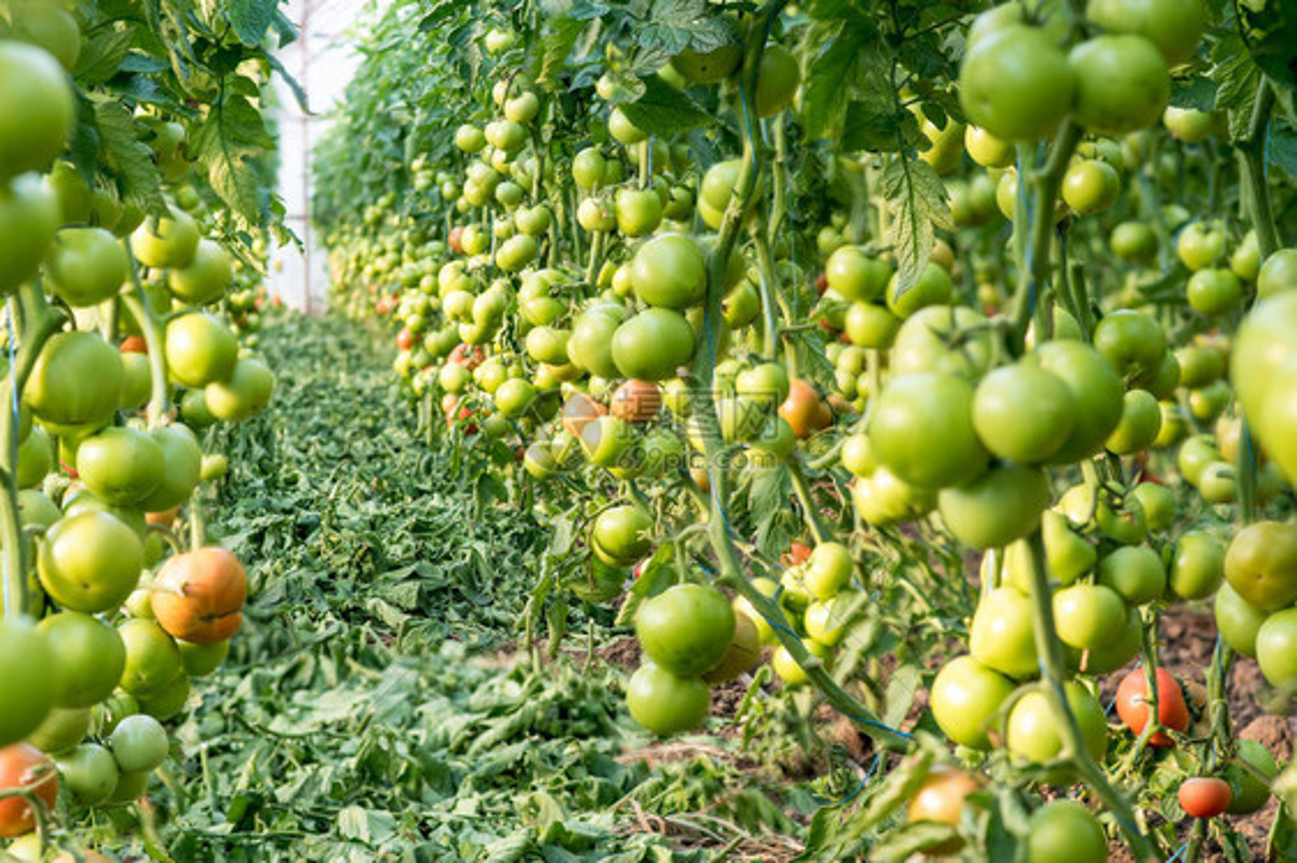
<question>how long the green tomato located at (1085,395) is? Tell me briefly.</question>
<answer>Around 5.7 cm, longest side.</answer>
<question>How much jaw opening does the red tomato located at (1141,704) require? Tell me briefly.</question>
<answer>My estimate is 5.7 cm.</answer>
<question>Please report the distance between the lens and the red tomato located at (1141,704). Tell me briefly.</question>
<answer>I'd say 140.3 cm.</answer>
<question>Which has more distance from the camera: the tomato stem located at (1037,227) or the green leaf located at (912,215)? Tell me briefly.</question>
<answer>That's the green leaf.</answer>
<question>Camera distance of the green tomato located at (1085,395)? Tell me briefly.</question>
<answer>Somewhere near 81.3 cm.</answer>
